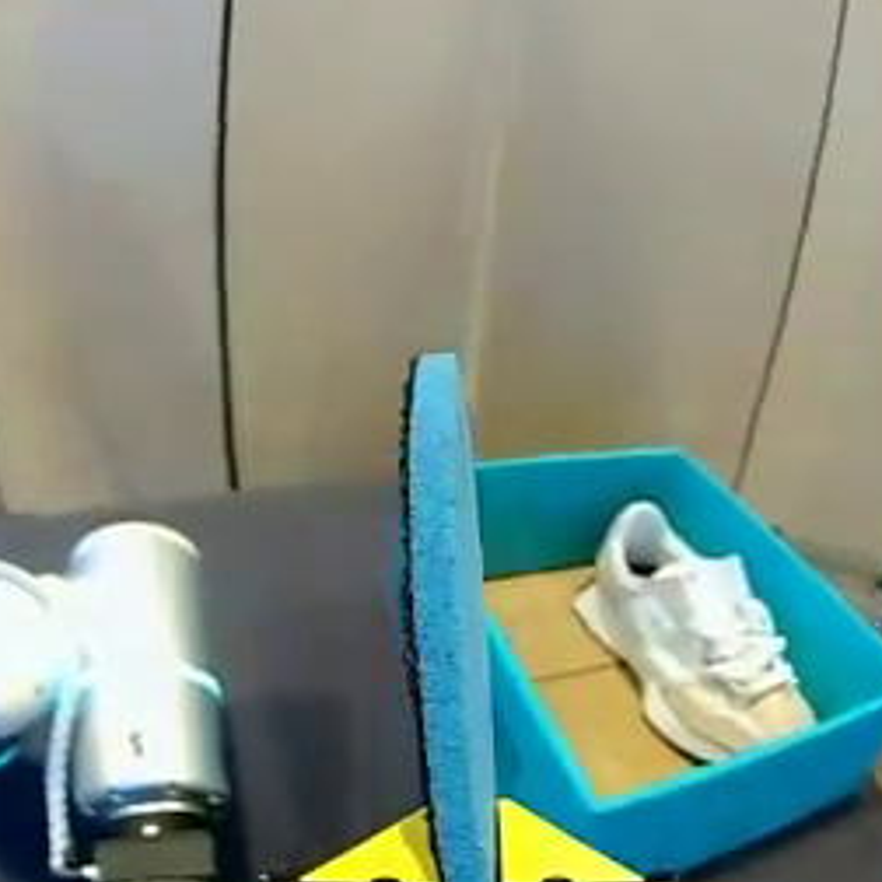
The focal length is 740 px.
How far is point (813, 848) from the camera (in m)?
0.516
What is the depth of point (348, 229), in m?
1.510
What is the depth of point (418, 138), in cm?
146.6
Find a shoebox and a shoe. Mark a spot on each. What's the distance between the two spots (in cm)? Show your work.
Shoebox: at (586, 691), depth ≈ 64.1 cm
Shoe: at (680, 617), depth ≈ 59.6 cm
Gap across the image ≈ 10.1 cm
Depth gap = 64.1 - 59.6 = 4.5 cm
Distance = sqrt(gap across the image^2 + depth gap^2) = sqrt(10.1^2 + 4.5^2) = 11.1 cm
